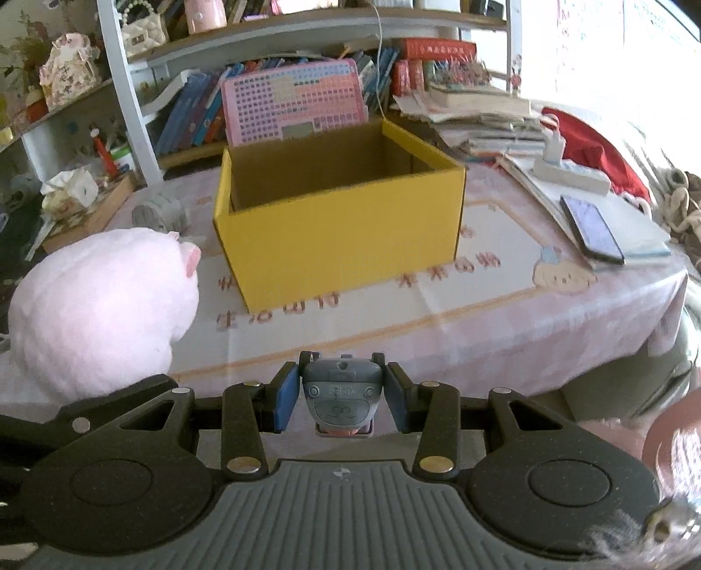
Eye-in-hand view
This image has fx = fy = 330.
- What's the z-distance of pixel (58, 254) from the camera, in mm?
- about 92 millimeters
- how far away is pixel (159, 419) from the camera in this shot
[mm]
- about 73 millimeters
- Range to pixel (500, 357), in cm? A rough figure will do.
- about 30 centimeters
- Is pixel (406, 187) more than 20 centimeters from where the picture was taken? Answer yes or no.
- yes
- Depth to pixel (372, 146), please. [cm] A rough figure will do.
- about 45 centimeters
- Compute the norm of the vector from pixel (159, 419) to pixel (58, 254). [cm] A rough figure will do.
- about 8 centimeters
